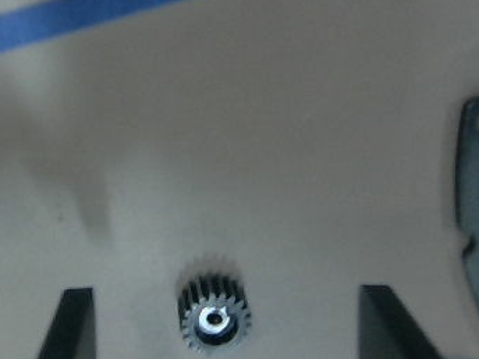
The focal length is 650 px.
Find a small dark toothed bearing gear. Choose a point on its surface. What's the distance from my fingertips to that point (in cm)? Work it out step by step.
Where the fingertips would meet: pixel (225, 317), depth ~ 16.0 cm
Small dark toothed bearing gear: pixel (213, 306), depth ~ 21.1 cm
Ahead = object depth - fingertip depth = 21.1 - 16.0 = 5.1 cm
Right of the fingertips ~ 0.0 cm
Down from the fingertips ~ 1.5 cm
Total distance = sqrt(ahead**2 + right**2 + down**2) = sqrt(5.1**2 + 0.0**2 + 1.5**2) = 5.3 cm
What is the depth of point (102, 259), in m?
0.213
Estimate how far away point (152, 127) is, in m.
0.202
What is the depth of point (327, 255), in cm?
21.7
